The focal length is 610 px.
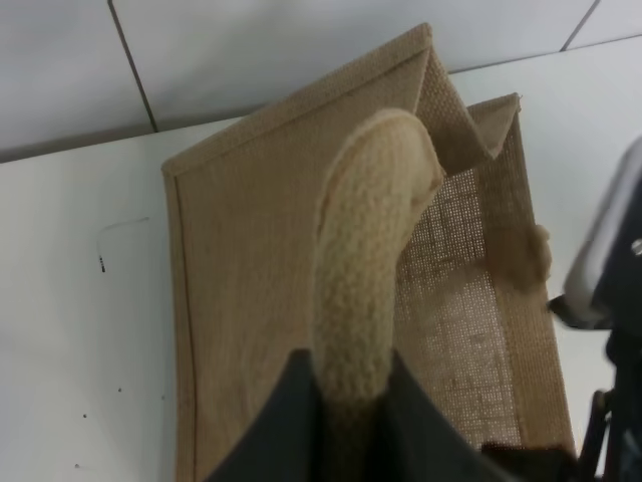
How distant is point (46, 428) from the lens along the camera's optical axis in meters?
0.473

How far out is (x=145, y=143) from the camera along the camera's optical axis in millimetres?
547

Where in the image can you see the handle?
[365,261]

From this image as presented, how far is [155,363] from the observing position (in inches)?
19.50

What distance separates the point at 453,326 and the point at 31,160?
0.382m

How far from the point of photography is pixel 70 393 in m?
0.483

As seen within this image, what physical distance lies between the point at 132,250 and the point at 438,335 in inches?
10.34

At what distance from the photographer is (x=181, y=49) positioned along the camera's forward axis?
0.462 metres

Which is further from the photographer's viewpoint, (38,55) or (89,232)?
(89,232)

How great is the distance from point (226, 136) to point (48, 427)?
0.263 metres

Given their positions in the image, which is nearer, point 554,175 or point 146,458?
point 146,458

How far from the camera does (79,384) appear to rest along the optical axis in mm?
485

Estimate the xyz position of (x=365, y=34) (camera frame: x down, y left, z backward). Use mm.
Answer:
(-166, -38, -502)

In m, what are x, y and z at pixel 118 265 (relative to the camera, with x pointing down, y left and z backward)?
(0.024, 0.168, -0.515)

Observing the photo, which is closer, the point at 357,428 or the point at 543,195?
the point at 357,428

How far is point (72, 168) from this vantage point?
1.752 feet

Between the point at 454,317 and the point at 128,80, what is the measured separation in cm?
31.4

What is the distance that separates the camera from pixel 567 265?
547 millimetres
